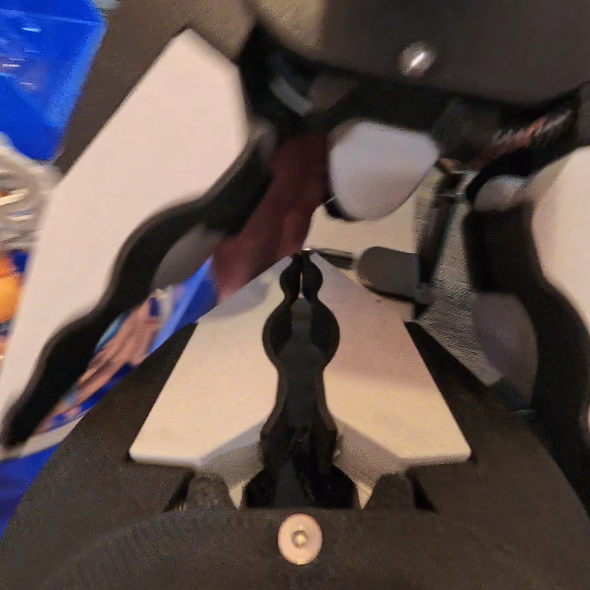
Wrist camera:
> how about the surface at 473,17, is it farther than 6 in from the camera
Nope
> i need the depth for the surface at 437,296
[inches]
61.6 in
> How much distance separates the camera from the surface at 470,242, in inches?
3.9 in
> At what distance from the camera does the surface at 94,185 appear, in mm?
71 mm
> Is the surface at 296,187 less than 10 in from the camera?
Yep
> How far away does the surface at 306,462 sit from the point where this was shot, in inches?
9.9 in
